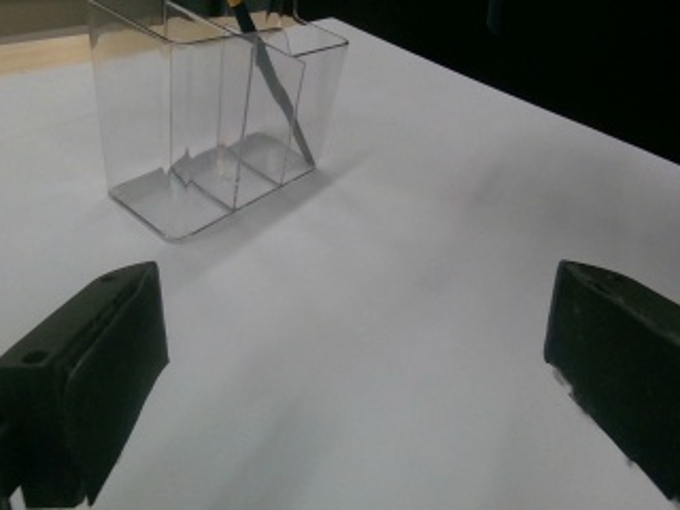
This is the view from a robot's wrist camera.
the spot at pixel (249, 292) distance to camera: 0.220 m
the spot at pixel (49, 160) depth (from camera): 0.254 m
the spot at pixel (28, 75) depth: 0.317 m
